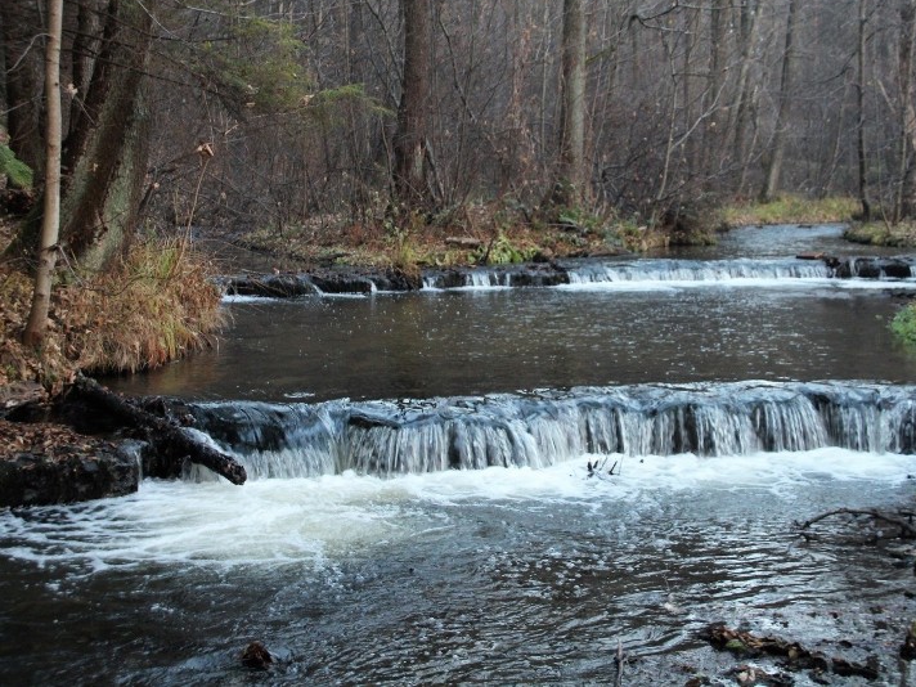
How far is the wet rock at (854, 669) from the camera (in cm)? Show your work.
Endpoints: (830, 667), (879, 667)
True size ≈ 26.1 cm
Apparent size = 879 − 830 = 49 px
Focal length ≈ 990 px
Distance = focal length × true size / apparent size = 990 × 26.1 / 49 = 527.3 cm
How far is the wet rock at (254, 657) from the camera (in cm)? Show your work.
Endpoints: (239, 659), (273, 659)
True size ≈ 18.5 cm
Apparent size = 273 − 239 = 34 px
Distance = focal length × true size / apparent size = 990 × 18.5 / 34 = 538.7 cm
